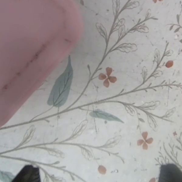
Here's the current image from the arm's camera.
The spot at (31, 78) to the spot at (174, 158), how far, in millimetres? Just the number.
146

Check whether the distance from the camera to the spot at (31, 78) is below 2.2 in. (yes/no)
no

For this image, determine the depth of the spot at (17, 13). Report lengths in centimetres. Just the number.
10.6

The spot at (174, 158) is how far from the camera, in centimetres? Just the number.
19.3

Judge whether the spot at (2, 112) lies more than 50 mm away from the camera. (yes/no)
yes

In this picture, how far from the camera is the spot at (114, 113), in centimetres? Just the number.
16.7

